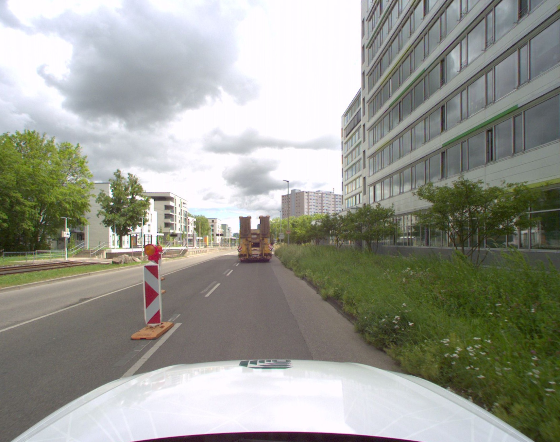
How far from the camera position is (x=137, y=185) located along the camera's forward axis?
5293 centimetres

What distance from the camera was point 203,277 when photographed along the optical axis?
46.0 ft

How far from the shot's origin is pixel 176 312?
675 centimetres

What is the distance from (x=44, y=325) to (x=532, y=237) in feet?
64.1

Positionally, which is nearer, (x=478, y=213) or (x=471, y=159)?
(x=478, y=213)

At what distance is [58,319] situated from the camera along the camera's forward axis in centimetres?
638

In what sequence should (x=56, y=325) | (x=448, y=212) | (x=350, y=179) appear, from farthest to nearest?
(x=350, y=179) > (x=448, y=212) > (x=56, y=325)

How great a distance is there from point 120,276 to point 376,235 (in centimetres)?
1402

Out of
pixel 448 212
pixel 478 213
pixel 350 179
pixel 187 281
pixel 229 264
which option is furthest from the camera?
pixel 350 179

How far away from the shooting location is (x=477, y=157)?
2360cm

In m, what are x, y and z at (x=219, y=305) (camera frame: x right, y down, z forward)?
(-1.48, 2.02, 7.41)

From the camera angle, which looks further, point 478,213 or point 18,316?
point 478,213

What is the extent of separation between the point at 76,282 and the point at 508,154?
21.7 m

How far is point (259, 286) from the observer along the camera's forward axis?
10957mm

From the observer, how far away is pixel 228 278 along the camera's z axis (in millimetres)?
13360

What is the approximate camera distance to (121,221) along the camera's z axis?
4957 centimetres

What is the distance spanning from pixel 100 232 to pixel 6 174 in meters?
29.6

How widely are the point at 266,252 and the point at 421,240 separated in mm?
12783

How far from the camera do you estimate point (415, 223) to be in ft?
36.1

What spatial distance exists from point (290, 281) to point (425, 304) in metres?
7.65

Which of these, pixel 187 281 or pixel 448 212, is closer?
pixel 448 212

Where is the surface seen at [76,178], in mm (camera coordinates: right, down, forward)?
(-34094, -6959, 51476)

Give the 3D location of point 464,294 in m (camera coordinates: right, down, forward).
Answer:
(2.90, 1.16, 5.16)
